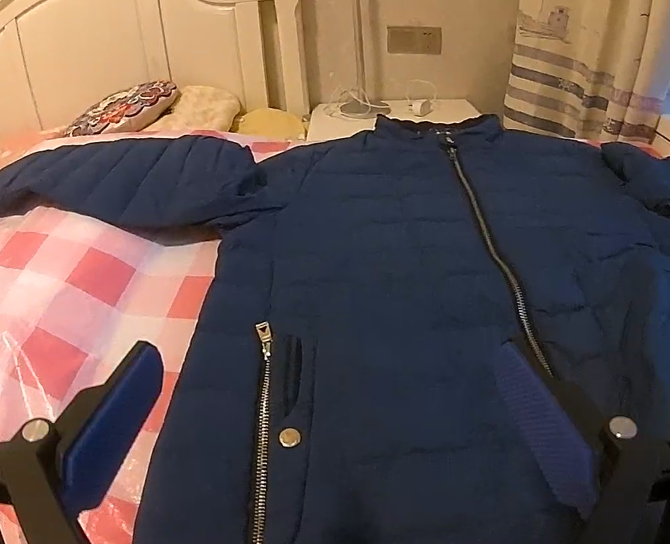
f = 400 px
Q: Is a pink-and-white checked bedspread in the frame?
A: Yes.
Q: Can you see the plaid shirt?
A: No.
